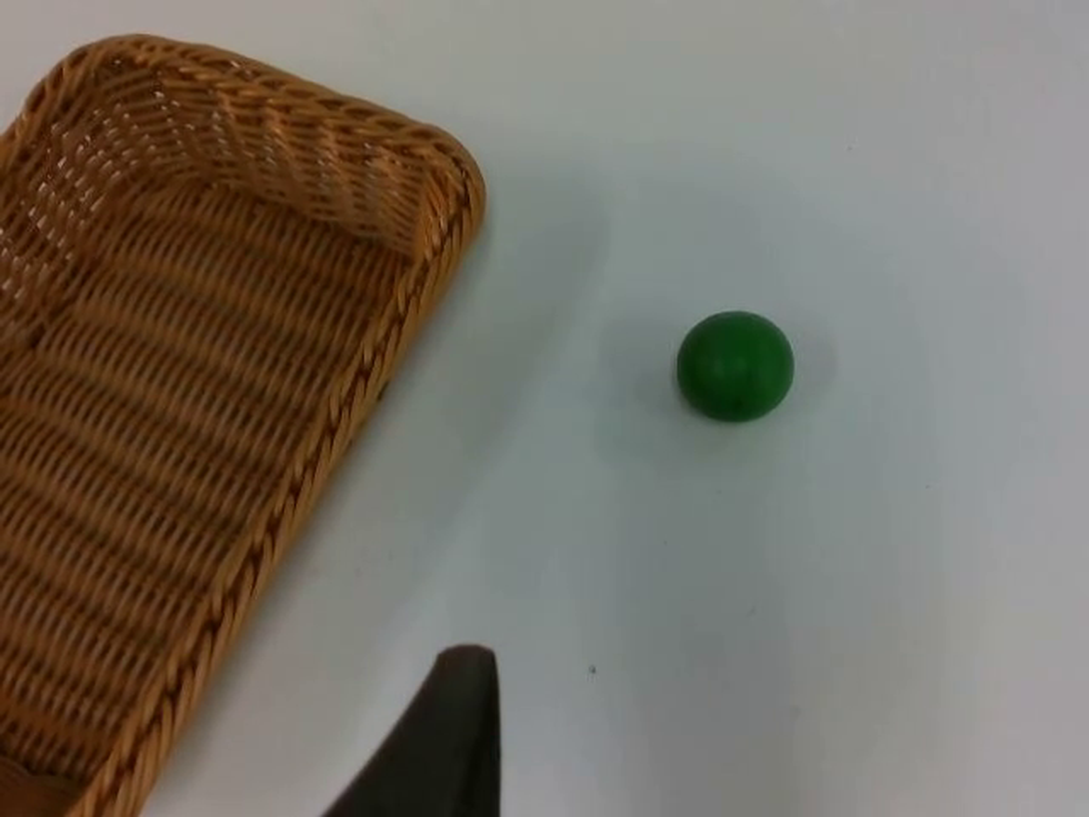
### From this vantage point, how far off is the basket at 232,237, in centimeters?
44 centimeters

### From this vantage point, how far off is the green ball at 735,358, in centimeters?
38 centimeters

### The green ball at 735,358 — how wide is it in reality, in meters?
0.04 meters

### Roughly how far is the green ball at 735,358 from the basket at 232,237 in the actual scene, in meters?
0.22 meters

